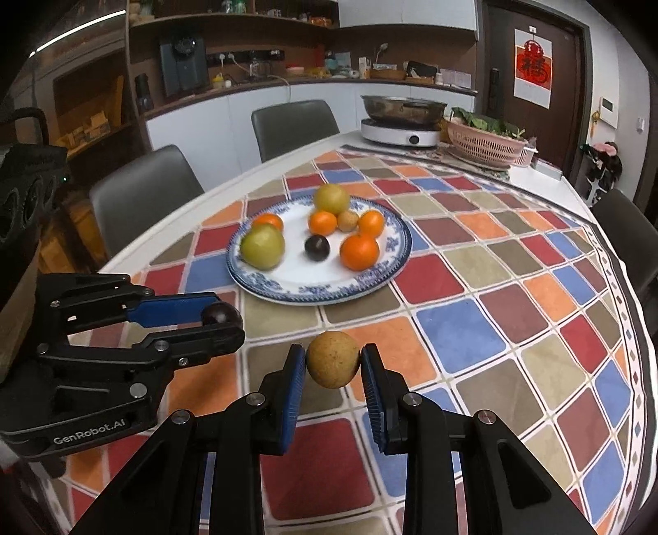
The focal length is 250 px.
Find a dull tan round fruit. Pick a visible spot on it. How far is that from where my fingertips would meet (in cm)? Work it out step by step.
Where the fingertips would meet: at (335, 353), depth ≈ 12.9 cm
Dull tan round fruit: at (333, 359), depth ≈ 11.3 cm
Ahead = object depth - fingertip depth = 11.3 - 12.9 = -1.6 cm
Right of the fingertips ≈ -0.1 cm
Down from the fingertips ≈ -0.2 cm
Straight-line distance = √(ahead² + right² + down²) = √((-1.6)² + (-0.1)² + (-0.2)²) = 1.6 cm
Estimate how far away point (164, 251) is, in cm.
31.5
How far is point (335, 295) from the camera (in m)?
0.219
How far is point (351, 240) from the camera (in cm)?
24.5
